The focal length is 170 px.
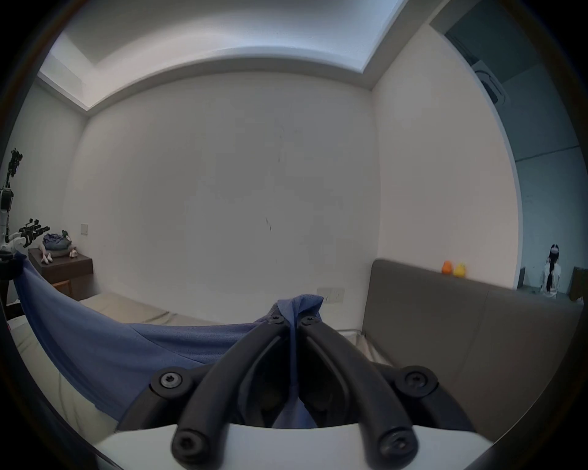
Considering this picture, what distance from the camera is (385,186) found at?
0.93m

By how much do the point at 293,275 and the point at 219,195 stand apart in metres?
0.62

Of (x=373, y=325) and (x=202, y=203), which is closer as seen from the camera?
(x=373, y=325)

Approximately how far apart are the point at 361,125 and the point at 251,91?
2.699ft

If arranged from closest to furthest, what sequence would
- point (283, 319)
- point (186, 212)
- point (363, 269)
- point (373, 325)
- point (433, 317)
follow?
point (283, 319)
point (433, 317)
point (373, 325)
point (186, 212)
point (363, 269)

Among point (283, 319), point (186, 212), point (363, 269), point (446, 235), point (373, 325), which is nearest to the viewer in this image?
point (283, 319)

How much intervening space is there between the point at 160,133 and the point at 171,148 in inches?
7.97

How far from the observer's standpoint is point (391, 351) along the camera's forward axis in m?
0.60

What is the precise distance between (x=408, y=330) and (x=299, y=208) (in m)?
0.81

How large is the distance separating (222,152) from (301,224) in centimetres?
64.6

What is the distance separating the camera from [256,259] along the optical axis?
0.94m

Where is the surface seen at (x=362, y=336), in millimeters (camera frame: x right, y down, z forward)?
(414, 607, 882)

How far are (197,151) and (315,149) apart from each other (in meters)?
0.74

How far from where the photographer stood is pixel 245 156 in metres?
0.93

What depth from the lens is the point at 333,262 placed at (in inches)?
38.79

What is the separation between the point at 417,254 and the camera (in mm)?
636

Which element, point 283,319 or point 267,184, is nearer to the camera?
point 283,319

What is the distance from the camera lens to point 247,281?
3.065 feet

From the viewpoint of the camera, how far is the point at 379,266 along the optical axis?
2.755 ft

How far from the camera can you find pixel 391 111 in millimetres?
801

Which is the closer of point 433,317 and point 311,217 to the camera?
point 433,317

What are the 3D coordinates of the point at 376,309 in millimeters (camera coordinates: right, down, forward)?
(436, 390, 796)

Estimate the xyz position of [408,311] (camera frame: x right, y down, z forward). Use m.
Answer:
(0.464, 0.312, 0.565)
